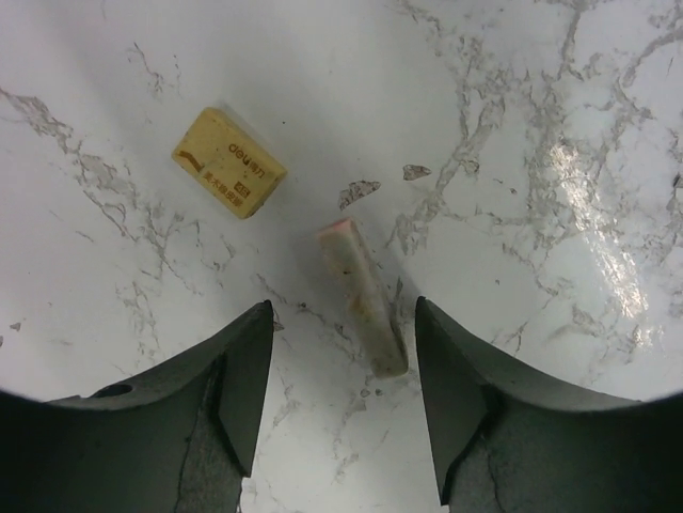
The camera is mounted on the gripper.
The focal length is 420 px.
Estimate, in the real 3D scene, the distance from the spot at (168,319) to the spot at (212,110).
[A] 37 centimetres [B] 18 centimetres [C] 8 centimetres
C
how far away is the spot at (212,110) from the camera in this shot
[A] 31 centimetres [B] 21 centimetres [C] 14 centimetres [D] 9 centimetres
C
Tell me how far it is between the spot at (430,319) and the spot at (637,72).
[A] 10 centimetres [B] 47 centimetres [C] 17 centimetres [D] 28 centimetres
A
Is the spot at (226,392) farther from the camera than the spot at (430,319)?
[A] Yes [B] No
B
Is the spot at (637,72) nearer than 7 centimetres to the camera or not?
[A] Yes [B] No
B
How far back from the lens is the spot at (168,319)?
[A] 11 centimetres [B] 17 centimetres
B
